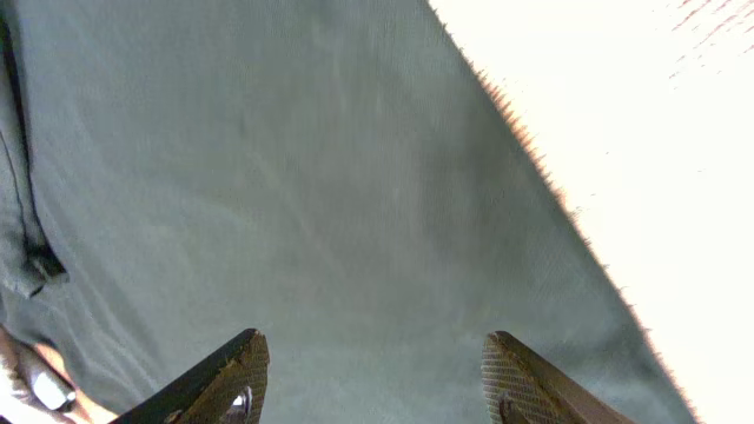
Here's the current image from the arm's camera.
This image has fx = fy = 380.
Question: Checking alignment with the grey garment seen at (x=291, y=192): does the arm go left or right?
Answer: left

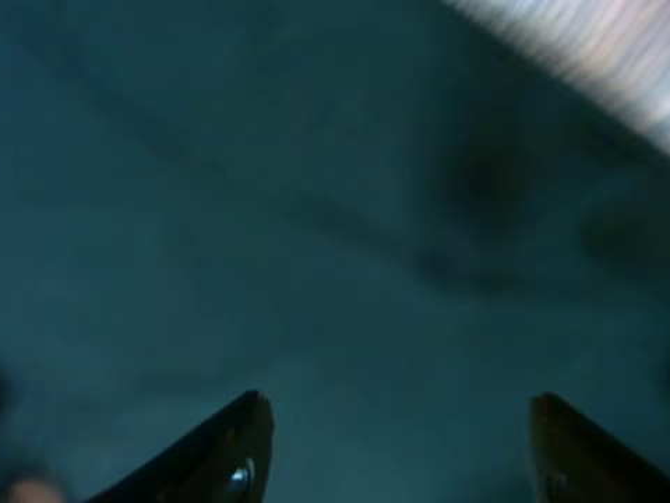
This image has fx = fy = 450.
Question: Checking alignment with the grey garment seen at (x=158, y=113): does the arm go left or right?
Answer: left

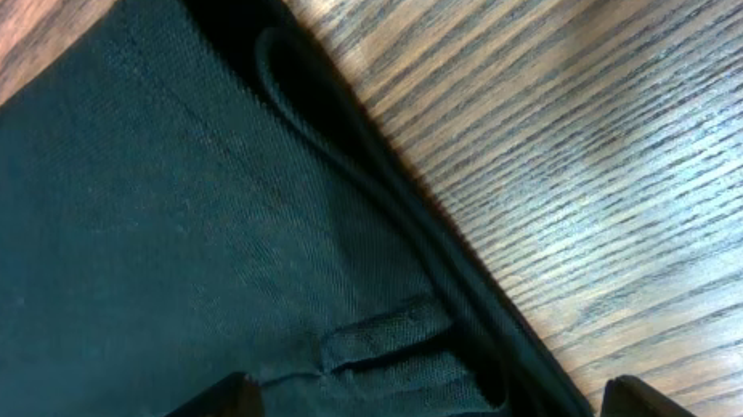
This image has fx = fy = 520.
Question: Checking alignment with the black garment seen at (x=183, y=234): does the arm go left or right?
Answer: left

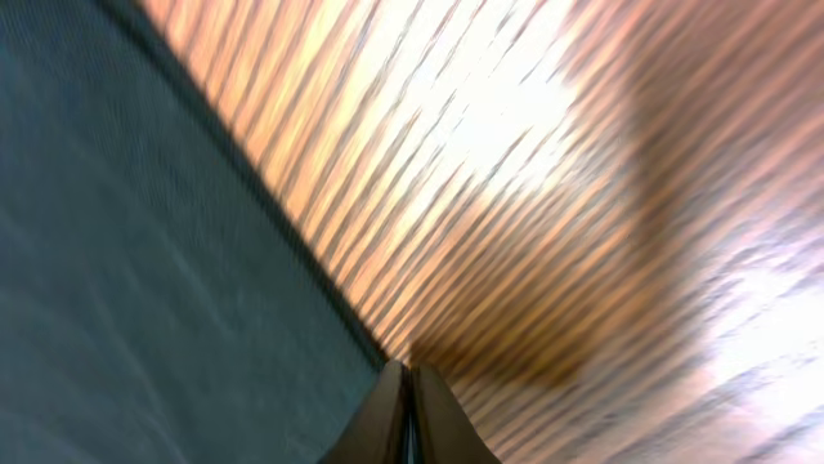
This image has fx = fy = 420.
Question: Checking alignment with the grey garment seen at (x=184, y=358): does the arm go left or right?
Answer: left

